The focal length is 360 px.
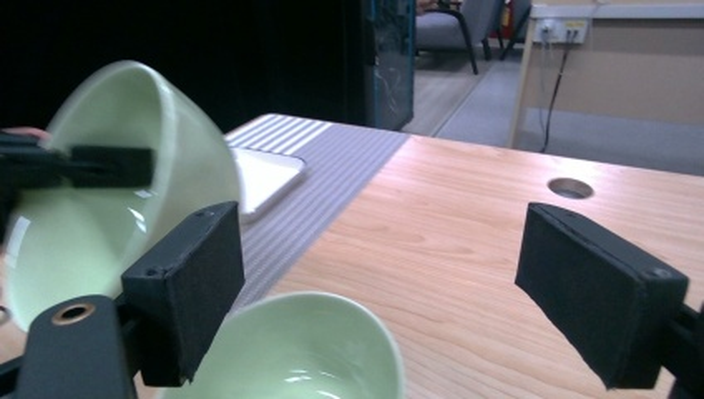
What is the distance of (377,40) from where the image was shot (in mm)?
1554

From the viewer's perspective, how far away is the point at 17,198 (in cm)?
17.4

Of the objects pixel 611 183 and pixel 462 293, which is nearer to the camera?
pixel 462 293

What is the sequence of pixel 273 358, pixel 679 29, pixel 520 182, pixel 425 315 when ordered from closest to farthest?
pixel 273 358, pixel 425 315, pixel 520 182, pixel 679 29

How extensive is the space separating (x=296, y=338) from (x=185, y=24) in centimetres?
128.4

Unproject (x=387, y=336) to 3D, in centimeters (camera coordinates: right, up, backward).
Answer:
(1.8, -6.9, -18.2)

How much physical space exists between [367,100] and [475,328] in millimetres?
1412

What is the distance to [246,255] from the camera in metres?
0.375

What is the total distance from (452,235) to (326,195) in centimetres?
16.5

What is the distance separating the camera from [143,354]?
6.6 centimetres

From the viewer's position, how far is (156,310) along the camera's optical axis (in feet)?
0.207

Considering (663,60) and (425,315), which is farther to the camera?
(663,60)

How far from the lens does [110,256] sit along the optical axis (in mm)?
213

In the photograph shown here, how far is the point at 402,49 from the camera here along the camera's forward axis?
5.899ft

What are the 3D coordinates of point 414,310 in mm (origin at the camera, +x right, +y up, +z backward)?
(53, -94, -305)

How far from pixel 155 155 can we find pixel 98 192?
0.122 feet

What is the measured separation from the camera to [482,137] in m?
2.015
